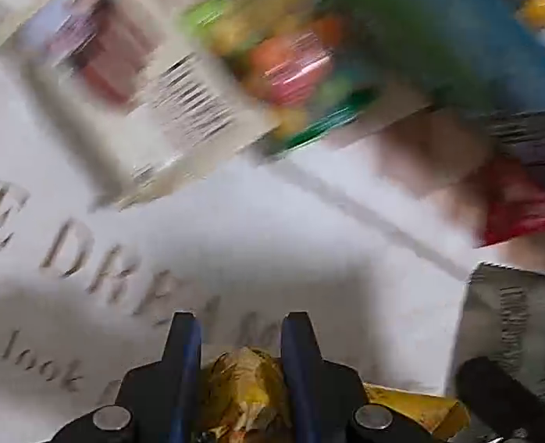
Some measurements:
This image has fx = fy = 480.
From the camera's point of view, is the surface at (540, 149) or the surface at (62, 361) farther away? surface at (540, 149)
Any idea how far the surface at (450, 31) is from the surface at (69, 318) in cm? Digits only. 21
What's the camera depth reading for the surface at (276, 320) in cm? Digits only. 23
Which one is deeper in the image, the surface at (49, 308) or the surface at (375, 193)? surface at (375, 193)
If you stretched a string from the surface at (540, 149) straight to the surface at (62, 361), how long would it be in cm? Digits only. 28
